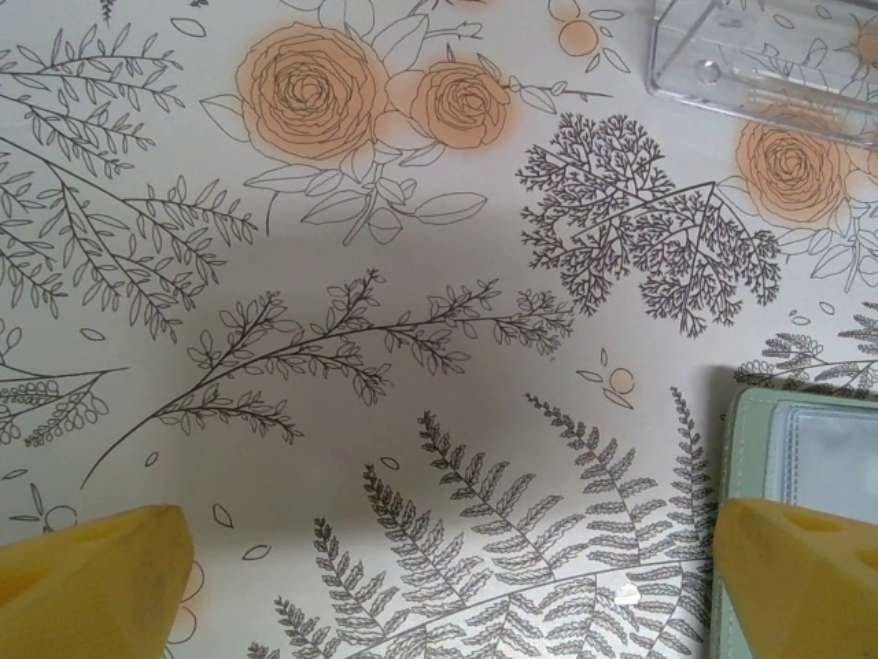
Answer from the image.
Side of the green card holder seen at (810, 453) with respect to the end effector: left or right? right
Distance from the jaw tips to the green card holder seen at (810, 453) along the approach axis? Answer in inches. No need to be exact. 2
